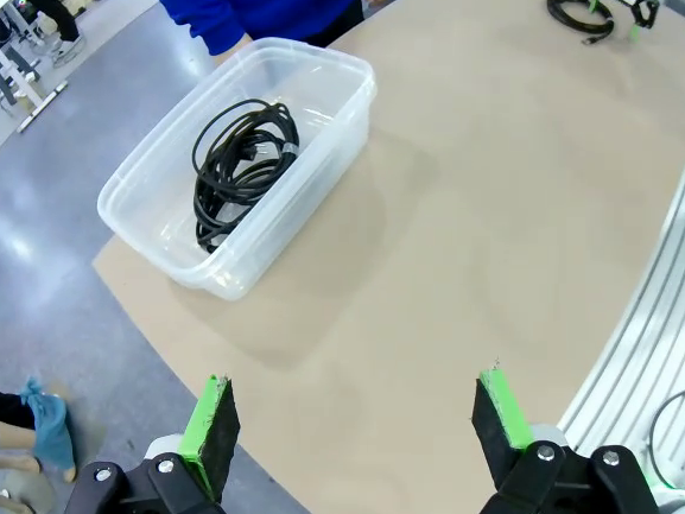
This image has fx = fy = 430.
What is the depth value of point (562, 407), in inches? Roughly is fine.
I'd estimate 15 inches.
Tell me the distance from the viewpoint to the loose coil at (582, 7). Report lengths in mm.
676 millimetres.
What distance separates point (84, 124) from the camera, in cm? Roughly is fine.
Approximately 220 centimetres.
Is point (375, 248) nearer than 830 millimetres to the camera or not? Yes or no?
Yes.
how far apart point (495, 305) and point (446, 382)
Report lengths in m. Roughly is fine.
My estimate is 0.10 metres.
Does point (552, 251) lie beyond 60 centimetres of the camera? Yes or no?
No.
